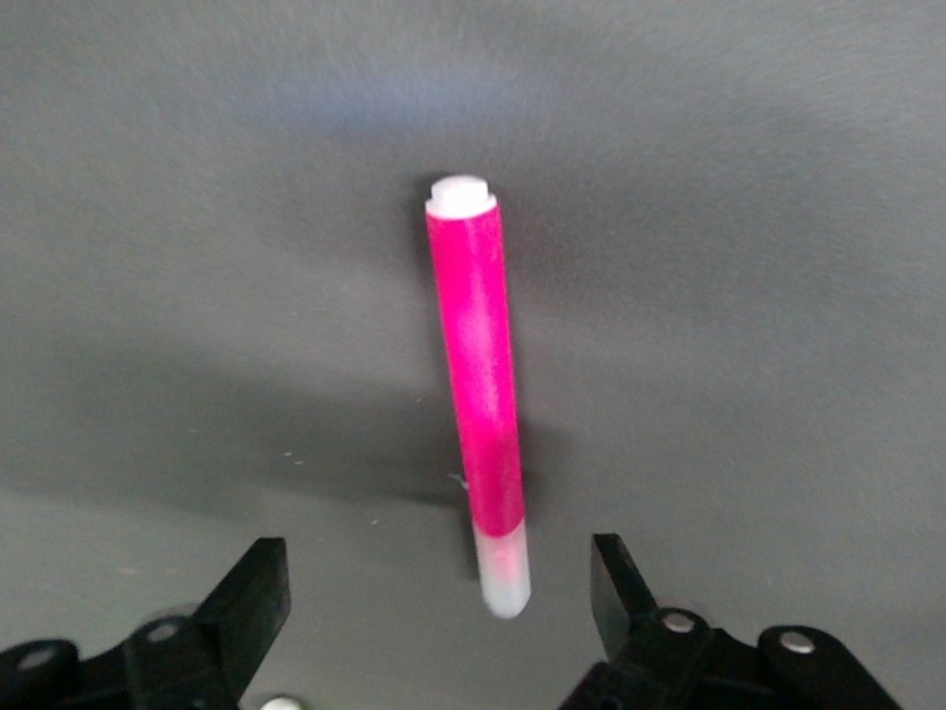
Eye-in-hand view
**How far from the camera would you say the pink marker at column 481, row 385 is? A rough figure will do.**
14cm

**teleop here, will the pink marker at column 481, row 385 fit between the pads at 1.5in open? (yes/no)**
Yes

